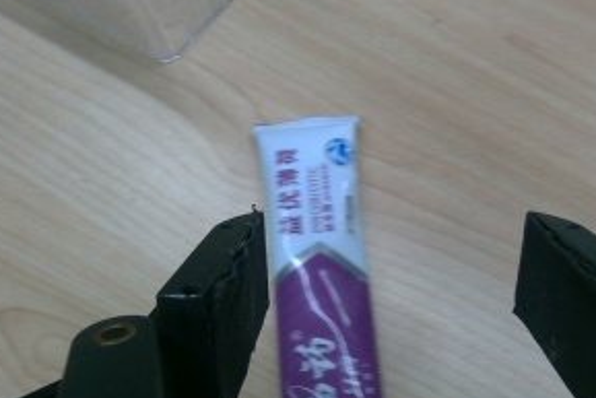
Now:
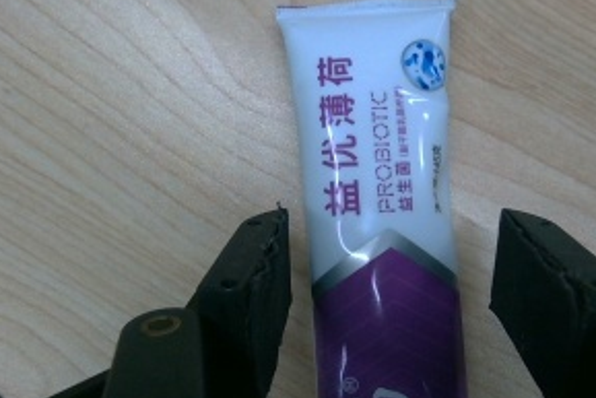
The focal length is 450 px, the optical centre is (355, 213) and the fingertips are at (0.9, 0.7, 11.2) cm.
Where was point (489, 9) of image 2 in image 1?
[383, 121]
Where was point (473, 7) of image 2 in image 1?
[373, 120]
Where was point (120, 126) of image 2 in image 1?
[154, 198]
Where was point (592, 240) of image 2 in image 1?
[460, 254]
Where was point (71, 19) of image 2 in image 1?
[127, 137]
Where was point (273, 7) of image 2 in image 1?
[251, 125]
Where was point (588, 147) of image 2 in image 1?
[451, 197]
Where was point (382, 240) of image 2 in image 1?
[315, 248]
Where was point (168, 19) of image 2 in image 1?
[186, 135]
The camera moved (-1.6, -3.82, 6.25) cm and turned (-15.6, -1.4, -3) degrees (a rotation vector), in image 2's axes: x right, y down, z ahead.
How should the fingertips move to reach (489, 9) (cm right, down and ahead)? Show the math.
Same point in image 1: (383, 121)
Lens distortion: small
With the camera's turn undone = (383, 121) rotated by (15.6, 1.4, 3) degrees = (406, -16)
Disparity in x = 406 − 489 = -83 px
Pixels from centre = 406 − 355 = 51 px
Depth = (focal length × move right − pixels from centre × move ahead) / disparity = (450 × (-1.6) − 51 × 6.25) / (-83) = (-720 − 318.75) / (-83) = -1038.75 / (-83) = 12.5 cm
Right of the camera = (x − centre x) × depth / focal length = (489 − 355) × 12.5 / 450 = 3.7 cm
Down from the camera = (y − centre y) × depth / focal length = (9 − 213) × 12.5 / 450 = -5.7 cm
From the fingertips = (right, down, depth) − fingertips = (3.7, -5.7, 12.5) − (0.9, 0.7, 11.2) = (2.8, -6.4, 1.3) cm
Between the fingers? no
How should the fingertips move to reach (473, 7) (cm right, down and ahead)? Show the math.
Same point in image 1: (373, 120)
Lens distortion: small
With the camera's turn undone = (373, 120) rotated by (15.6, 1.4, 3) degrees = (395, -18)
Disparity in x = 395 − 473 = -78 px
Pixels from centre = 395 − 355 = 40 px
Depth = (focal length × move right − pixels from centre × move ahead) / disparity = (450 × (-1.6) − 40 × 6.25) / (-78) = (-720 − 250) / (-78) = -970 / (-78) = 12.4 cm
Right of the camera = (x − centre x) × depth / focal length = (473 − 355) × 12.4 / 450 = 3.3 cm
Down from the camera = (y − centre y) × depth / focal length = (7 − 213) × 12.4 / 450 = -5.7 cm
From the fingertips = (right, down, depth) − fingertips = (3.3, -5.7, 12.4) − (0.9, 0.7, 11.2) = (2.4, -6.4, 1.2) cm
Between the fingers? no
